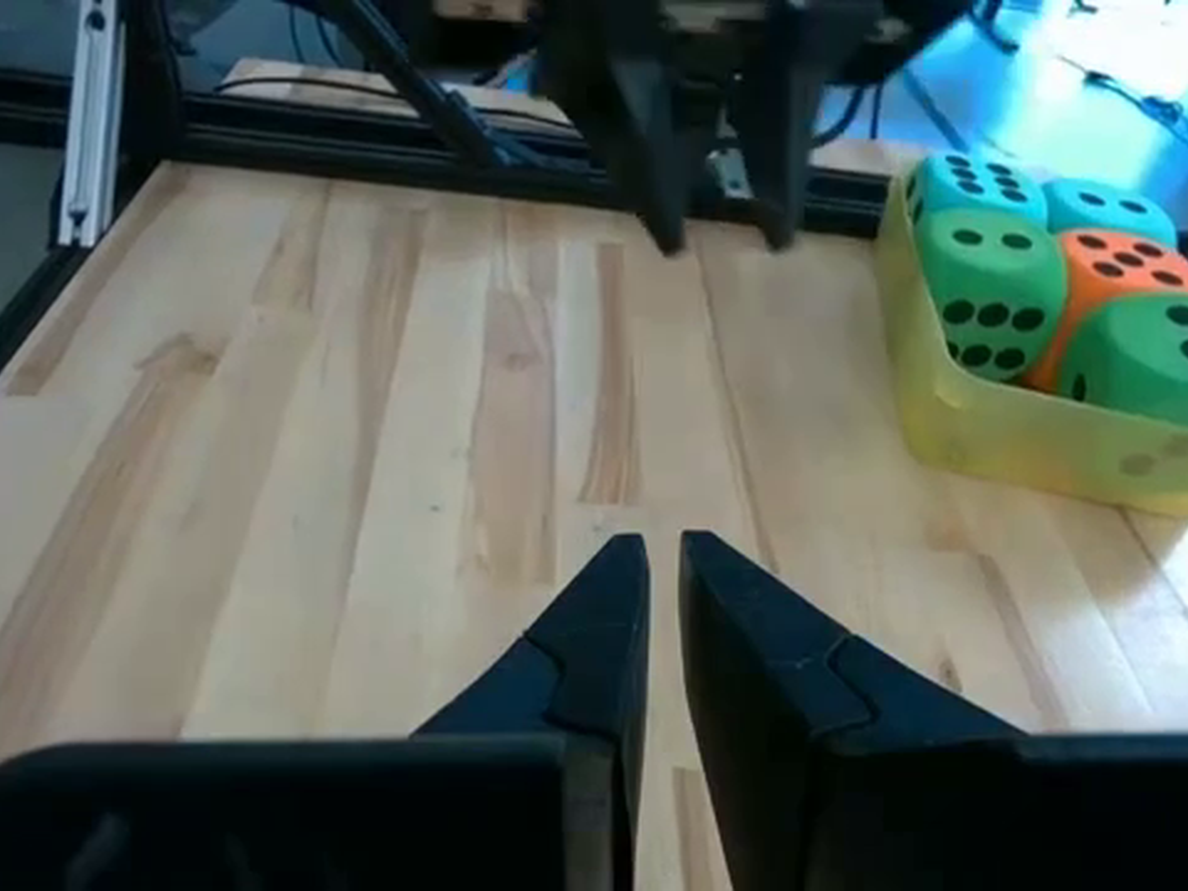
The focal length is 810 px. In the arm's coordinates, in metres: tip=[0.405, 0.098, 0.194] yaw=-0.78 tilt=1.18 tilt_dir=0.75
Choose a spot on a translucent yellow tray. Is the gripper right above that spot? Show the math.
Translucent yellow tray: at (1011, 434)
Going straight down, the gripper lands: below the picture
Offset right in the picture ~ 0.217 m
Offset up in the picture ~ 0.239 m
Picture right, in the arm's axes = (cos(yaw), sin(yaw)) = (cos(-0.78), sin(-0.78)) = (0.711, -0.703)
Picture up, in the arm's axes = (-sin(yaw), cos(yaw)) = (0.703, 0.711)
Move = offset right * picture right + offset up * picture up = 0.217 * (0.711, -0.703) + 0.239 * (0.703, 0.711) = (0.322, 0.017) m
Target = tip + move = (0.405, 0.098) + (0.322, 0.017) = (0.727, 0.115) m
Length of the move = sqrt(0.322**2 + 0.017**2) = 0.322 m
Lined up (within 0.02 m)? 0.322 >= 0.02, so no
